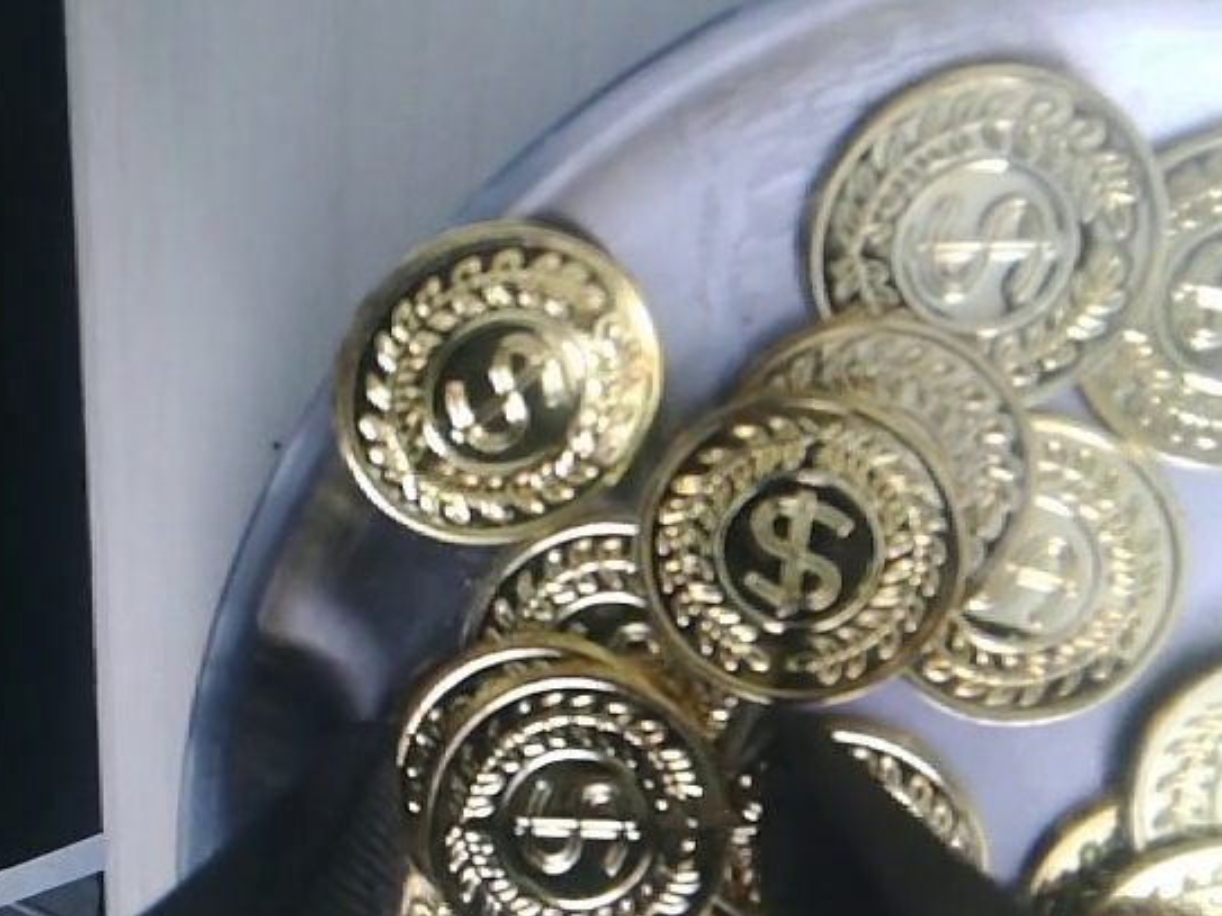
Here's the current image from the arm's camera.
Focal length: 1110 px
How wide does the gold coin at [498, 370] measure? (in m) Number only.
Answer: 0.035
